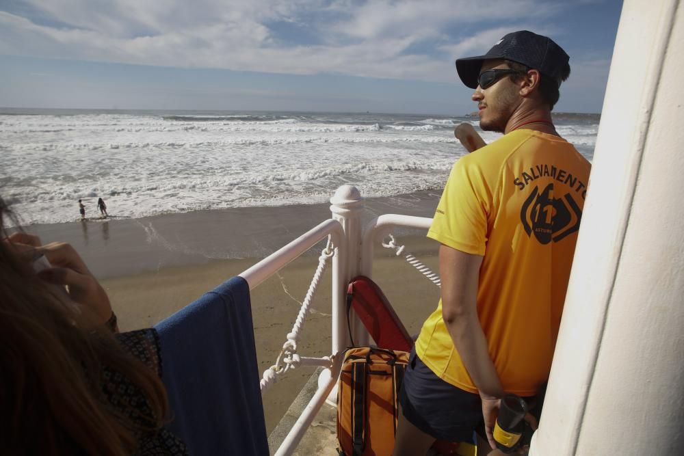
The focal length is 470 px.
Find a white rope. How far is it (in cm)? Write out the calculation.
Location: (293, 336)
Edge pixels: (262, 390), (329, 236)
Size in pixels = √((329 − 262)² + (390 − 236)²) = 168 px
Actual size ≈ 62.5 cm
Distance from the camera = focal length × actual size ÷ size in pixels = 470 × 62.5 ÷ 168 = 174.9 cm
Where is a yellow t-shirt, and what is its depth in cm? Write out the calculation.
Location: (516, 252)
Edge pixels: (475, 392), (531, 131)
Size in pixels = √((531 − 475)² + (392 − 131)²) = 267 px
Actual size ≈ 66.4 cm
Distance from the camera = focal length × actual size ÷ size in pixels = 470 × 66.4 ÷ 267 = 116.9 cm
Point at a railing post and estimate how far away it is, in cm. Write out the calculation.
Location: (343, 275)
Edge pixels: (334, 405), (351, 185)
Size in pixels = √((351 − 334)² + (405 − 185)²) = 221 px
Actual size ≈ 93.5 cm
Distance from the camera = focal length × actual size ÷ size in pixels = 470 × 93.5 ÷ 221 = 198.8 cm
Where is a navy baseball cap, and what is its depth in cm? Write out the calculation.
Location: (518, 53)
Edge pixels: (456, 64), (564, 50)
Size in pixels = √((564 − 456)² + (64 − 50)²) = 109 px
Actual size ≈ 28.7 cm
Distance from the camera = focal length × actual size ÷ size in pixels = 470 × 28.7 ÷ 109 = 123.8 cm
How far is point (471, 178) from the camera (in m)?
1.141
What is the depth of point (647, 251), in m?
0.672
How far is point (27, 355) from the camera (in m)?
0.657
